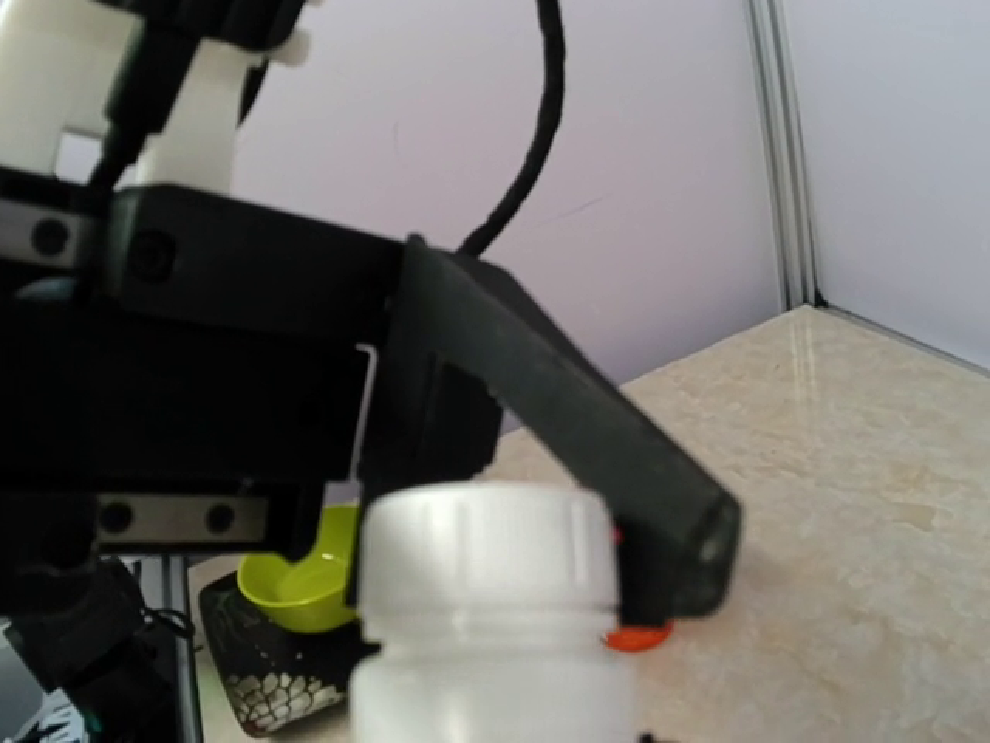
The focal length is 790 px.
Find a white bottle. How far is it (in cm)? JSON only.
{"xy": [489, 595], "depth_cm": 7.6}
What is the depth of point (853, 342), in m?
0.753
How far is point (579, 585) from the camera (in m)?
0.078
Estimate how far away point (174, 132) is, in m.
0.123
